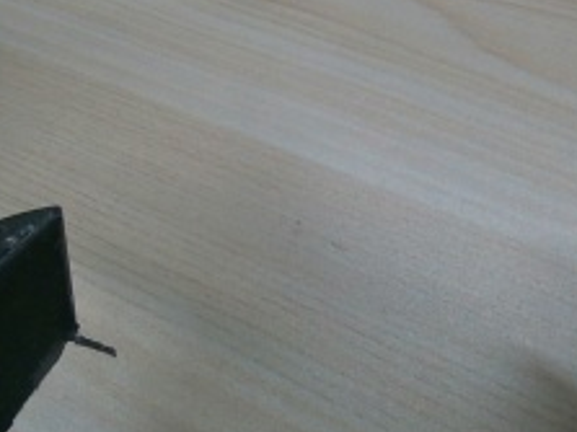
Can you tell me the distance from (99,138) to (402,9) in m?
0.095

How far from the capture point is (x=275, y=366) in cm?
11.4

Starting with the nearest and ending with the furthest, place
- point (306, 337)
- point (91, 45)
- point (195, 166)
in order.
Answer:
point (306, 337)
point (195, 166)
point (91, 45)

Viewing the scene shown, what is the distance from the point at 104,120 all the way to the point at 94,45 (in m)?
0.031

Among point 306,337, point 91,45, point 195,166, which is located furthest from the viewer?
point 91,45

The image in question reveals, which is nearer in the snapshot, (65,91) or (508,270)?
(508,270)

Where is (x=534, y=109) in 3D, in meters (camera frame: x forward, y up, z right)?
(0.142, 0.027, 0.063)

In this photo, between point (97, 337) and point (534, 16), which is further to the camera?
point (534, 16)

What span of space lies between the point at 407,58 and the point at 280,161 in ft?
0.159

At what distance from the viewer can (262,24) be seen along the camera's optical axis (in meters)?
0.164

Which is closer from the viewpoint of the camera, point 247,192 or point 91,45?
point 247,192

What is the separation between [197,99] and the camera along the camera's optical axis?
151 millimetres

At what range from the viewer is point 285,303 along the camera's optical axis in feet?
0.395

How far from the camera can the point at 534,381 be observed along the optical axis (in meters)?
0.109

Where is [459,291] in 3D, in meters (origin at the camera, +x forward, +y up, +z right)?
(0.119, -0.016, 0.036)

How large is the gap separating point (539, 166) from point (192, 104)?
8.9 cm

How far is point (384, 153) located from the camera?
13.8 centimetres

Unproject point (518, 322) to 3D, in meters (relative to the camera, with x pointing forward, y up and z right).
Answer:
(0.115, -0.022, 0.047)

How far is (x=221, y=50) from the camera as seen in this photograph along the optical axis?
0.160m

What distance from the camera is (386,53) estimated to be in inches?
6.11

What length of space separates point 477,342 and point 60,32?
0.478ft

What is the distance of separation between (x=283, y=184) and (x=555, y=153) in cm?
6.6

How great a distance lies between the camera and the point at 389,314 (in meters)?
0.118
